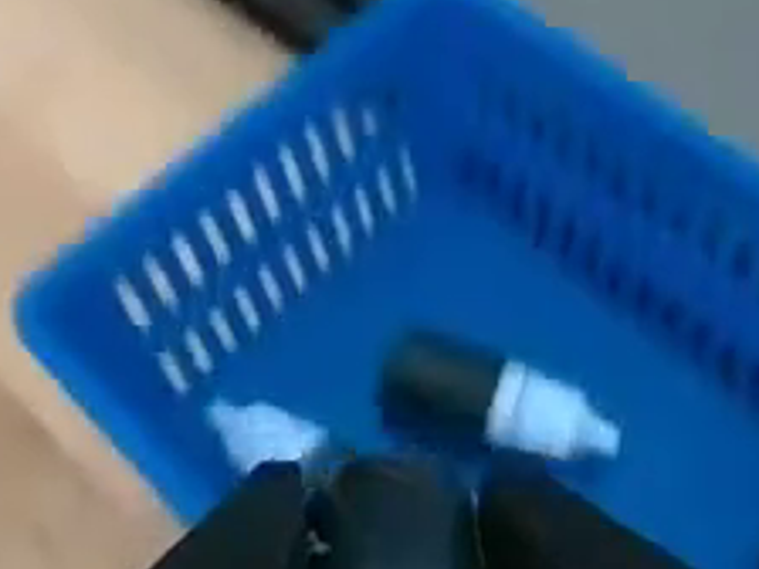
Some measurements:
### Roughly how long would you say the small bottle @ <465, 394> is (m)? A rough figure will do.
0.04 m

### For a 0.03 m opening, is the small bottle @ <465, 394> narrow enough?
yes

